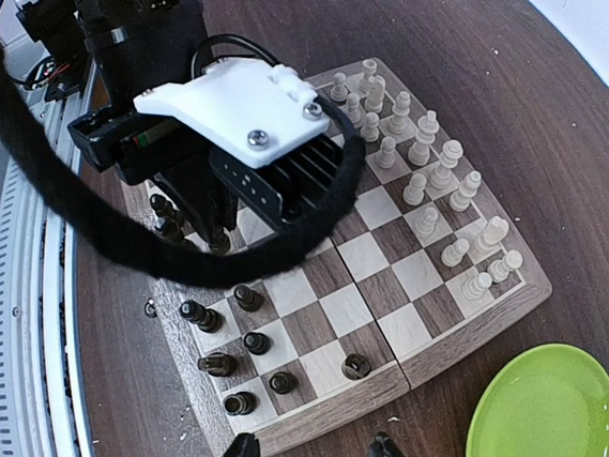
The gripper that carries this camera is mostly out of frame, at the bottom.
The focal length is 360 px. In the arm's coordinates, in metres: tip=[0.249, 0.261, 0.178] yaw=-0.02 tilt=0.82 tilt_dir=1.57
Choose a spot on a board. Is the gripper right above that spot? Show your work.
Board: pixel (376, 294)
Where the gripper would land: (318, 421)
Offset right in the image ≈ 0.043 m
Offset up in the image ≈ 0.086 m
Image right, in the arm's axes = (cos(yaw), sin(yaw)) = (cos(-0.02), sin(-0.02)) = (1.000, -0.020)
Image up, in the arm's axes = (-sin(yaw), cos(yaw)) = (0.020, 1.000)
Move = offset right × image right + offset up × image up = 0.043 × (1.000, -0.020) + 0.086 × (0.020, 1.000) = (0.045, 0.085) m
Goal = tip + move = (0.249, 0.261) + (0.045, 0.085) = (0.294, 0.346) m
Length of the move = √(0.045² + 0.085²) = 0.096 m
Lined up (within 0.02 m)? 0.096 ≥ 0.02, so no
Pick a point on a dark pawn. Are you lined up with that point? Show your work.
Dark pawn: pixel (249, 299)
Where the gripper would land: (318, 421)
Offset right in the image ≈ -0.044 m
Offset up in the image ≈ 0.083 m
Image right, in the arm's axes = (cos(yaw), sin(yaw)) = (cos(-0.02), sin(-0.02)) = (1.000, -0.020)
Image up, in the arm's axes = (-sin(yaw), cos(yaw)) = (0.020, 1.000)
Move = offset right × image right + offset up × image up = -0.044 × (1.000, -0.020) + 0.083 × (0.020, 1.000) = (-0.042, 0.084) m
Goal = tip + move = (0.249, 0.261) + (-0.042, 0.084) = (0.207, 0.345) m
Length of the move = √((-0.042)² + 0.084²) = 0.094 m
Lined up (within 0.02 m)? 0.094 ≥ 0.02, so no
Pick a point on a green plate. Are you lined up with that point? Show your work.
Green plate: pixel (544, 428)
Where the gripper would land: (318, 421)
Offset right in the image ≈ 0.181 m
Offset up in the image ≈ -0.028 m
Image right, in the arm's axes = (cos(yaw), sin(yaw)) = (cos(-0.02), sin(-0.02)) = (1.000, -0.020)
Image up, in the arm's axes = (-sin(yaw), cos(yaw)) = (0.020, 1.000)
Move = offset right × image right + offset up × image up = 0.181 × (1.000, -0.020) + (-0.028) × (0.020, 1.000) = (0.180, -0.032) m
Goal = tip + move = (0.249, 0.261) + (0.180, -0.032) = (0.429, 0.229) m
Length of the move = √(0.180² + (-0.032)²) = 0.183 m
Lined up (within 0.02 m)? 0.183 ≥ 0.02, so no
